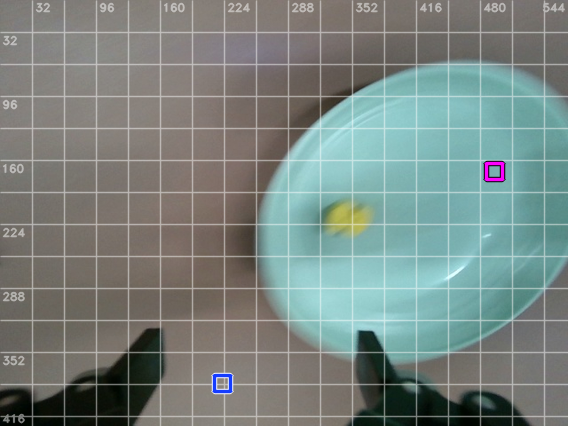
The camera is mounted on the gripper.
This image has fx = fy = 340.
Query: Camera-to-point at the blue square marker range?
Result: About 286 mm
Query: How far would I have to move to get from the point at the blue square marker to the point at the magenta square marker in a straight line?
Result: About 260 mm
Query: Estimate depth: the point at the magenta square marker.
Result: About 217 mm
